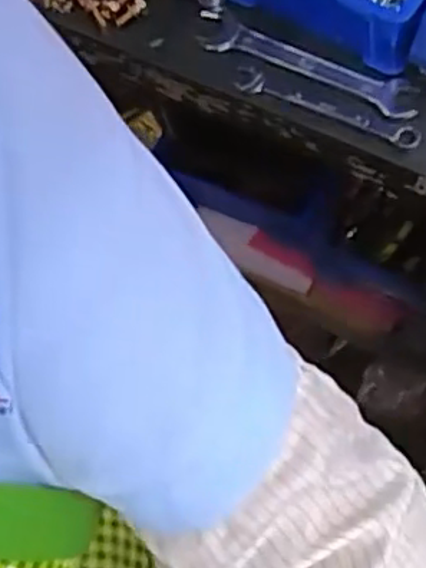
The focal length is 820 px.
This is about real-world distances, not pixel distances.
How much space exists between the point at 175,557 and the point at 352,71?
13.09 inches

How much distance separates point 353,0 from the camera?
0.471 m

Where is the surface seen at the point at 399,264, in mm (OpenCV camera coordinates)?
(203, -22, 871)

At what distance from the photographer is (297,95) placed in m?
0.516

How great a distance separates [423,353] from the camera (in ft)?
2.693

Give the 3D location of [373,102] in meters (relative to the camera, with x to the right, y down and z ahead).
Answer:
(0.104, -0.117, 0.509)

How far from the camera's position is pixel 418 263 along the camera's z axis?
2.828 feet

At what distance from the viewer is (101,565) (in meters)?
0.497

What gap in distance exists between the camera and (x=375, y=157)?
49.4 centimetres

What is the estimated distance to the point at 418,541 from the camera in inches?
12.22

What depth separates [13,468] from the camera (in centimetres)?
27.8

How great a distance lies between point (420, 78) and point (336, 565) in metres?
0.317

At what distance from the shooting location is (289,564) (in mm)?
297

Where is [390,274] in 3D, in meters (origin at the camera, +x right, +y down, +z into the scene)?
(0.189, -0.011, 0.854)
